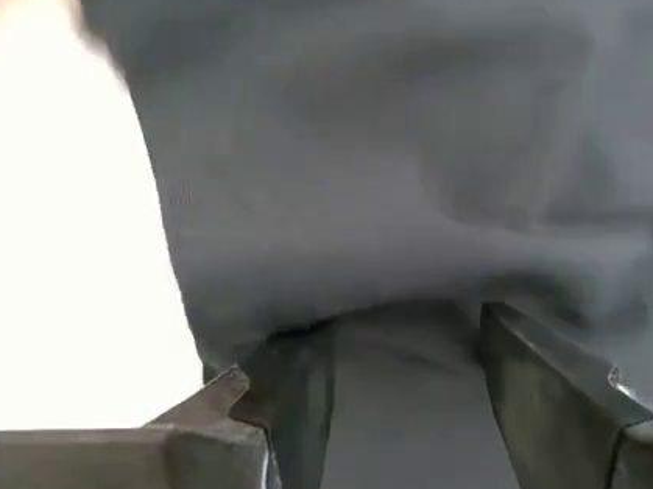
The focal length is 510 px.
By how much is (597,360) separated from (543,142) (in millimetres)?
69

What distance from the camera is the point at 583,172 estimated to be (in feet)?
0.415

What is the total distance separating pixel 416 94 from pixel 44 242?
14.5cm

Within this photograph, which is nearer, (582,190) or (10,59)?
(582,190)

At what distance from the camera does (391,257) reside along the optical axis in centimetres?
11.5

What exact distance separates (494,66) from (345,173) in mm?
49

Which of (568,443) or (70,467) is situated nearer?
(70,467)

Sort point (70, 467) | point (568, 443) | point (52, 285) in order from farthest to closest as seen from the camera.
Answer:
point (52, 285), point (568, 443), point (70, 467)

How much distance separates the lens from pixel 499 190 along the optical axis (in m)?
0.124

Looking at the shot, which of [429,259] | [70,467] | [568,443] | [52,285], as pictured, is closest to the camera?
[70,467]

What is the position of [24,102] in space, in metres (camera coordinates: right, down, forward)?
(-0.116, -0.055, 0.200)

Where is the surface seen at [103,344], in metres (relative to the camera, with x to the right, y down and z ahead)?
(-0.078, 0.035, 0.182)

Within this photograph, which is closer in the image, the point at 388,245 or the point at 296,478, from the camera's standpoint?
the point at 296,478

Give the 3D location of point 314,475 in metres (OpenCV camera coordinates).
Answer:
(-0.002, 0.039, 0.084)

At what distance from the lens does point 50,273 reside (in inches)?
7.37

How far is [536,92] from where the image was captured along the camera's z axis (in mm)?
128

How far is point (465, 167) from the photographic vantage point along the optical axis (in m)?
0.125

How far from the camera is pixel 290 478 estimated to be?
0.069 metres

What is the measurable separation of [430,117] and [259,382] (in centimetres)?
8.4

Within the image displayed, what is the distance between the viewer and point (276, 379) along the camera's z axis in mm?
71

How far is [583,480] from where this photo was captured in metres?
0.063

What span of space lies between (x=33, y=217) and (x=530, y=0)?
0.182m

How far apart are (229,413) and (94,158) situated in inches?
6.45
